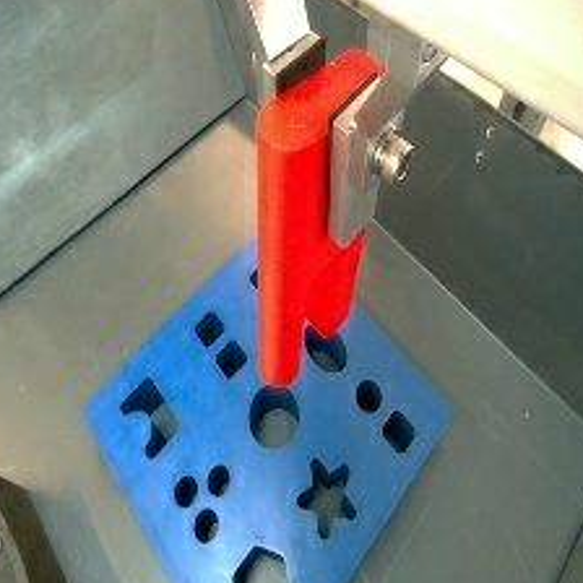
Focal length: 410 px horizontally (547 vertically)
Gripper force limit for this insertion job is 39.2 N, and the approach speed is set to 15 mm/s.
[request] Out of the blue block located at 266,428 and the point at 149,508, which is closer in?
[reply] The point at 149,508.
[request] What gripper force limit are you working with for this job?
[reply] The gripper force limit is 39.2 N.
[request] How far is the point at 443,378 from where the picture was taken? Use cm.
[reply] Around 41.0 cm.
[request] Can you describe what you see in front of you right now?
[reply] A red piece with a long rounded leg and a shorter leg is held between metal gripper fingers. Below it, a blue board with cut-out holes of various shapes, including a star and circles, lies on a grey surface. Dark and grey panels surround the work area.
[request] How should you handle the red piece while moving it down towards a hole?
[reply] Keep a firm grip on it and lower it slowly, lining it up with the hole before pushing.
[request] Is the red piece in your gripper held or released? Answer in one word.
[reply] Held
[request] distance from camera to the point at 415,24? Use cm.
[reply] Around 7.5 cm.
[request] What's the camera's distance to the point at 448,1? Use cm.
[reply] Around 6.9 cm.
